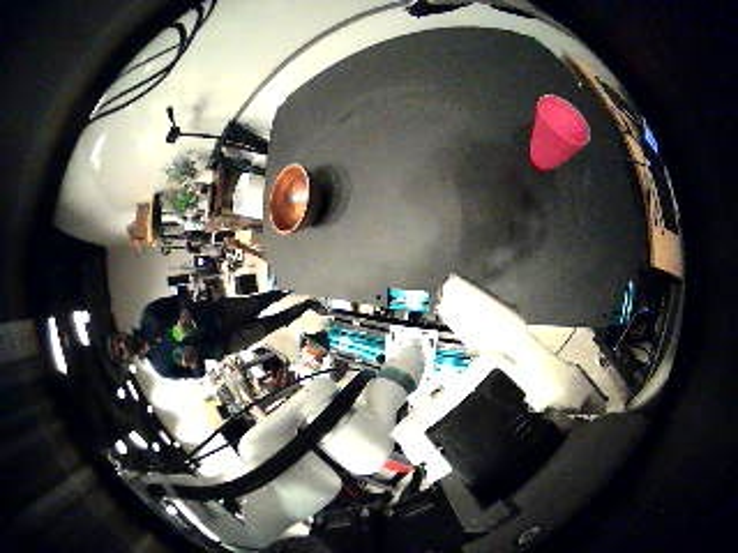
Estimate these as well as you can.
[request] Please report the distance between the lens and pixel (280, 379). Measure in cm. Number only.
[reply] 246.2
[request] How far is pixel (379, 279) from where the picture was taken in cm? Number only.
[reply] 40.1
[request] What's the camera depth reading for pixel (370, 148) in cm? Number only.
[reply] 37.8
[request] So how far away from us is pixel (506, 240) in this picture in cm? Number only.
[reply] 25.7
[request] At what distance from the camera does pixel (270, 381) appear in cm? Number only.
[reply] 252.1
